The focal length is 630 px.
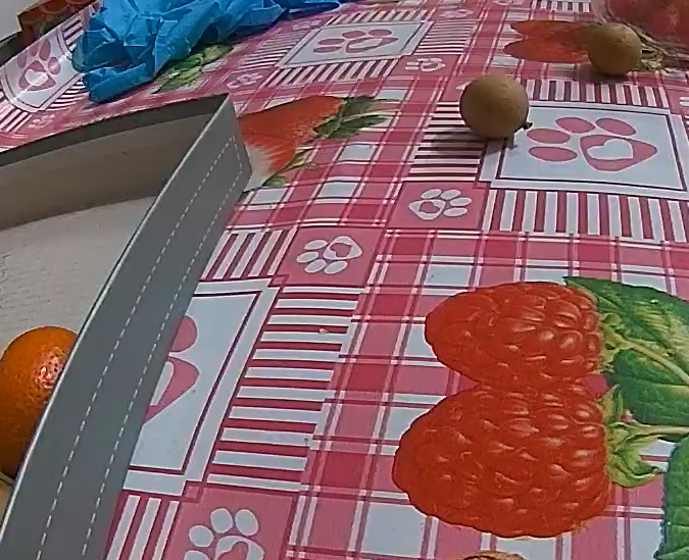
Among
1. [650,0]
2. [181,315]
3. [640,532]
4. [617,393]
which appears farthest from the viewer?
[650,0]

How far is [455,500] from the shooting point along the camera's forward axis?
12.2 centimetres

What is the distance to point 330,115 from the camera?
0.27 m

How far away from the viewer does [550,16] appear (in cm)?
34.7

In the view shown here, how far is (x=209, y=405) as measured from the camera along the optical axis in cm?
15.9

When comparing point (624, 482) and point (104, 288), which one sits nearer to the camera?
point (624, 482)

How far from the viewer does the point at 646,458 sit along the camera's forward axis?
119 mm

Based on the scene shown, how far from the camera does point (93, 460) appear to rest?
0.13 metres

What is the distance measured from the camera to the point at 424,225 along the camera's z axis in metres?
0.20

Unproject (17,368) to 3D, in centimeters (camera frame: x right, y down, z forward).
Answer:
(-7.9, 1.5, 13.5)

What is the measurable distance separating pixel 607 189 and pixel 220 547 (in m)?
0.16

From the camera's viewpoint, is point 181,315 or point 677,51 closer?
point 181,315

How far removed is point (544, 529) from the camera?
11.2 centimetres

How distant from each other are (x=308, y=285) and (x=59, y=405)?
0.08m

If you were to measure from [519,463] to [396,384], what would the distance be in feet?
0.12

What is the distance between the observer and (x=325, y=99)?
0.29 meters

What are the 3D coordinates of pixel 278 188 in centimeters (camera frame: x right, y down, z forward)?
(-2.6, -3.5, 23.6)

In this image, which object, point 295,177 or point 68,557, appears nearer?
point 68,557

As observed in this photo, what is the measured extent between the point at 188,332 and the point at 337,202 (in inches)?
2.67

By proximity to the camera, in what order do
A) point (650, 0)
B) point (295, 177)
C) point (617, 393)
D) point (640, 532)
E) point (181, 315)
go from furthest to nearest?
point (650, 0)
point (295, 177)
point (181, 315)
point (617, 393)
point (640, 532)

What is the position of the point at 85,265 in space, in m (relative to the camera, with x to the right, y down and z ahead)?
(-0.097, -0.010, 0.221)

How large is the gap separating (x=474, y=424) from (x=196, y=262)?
10.6 centimetres
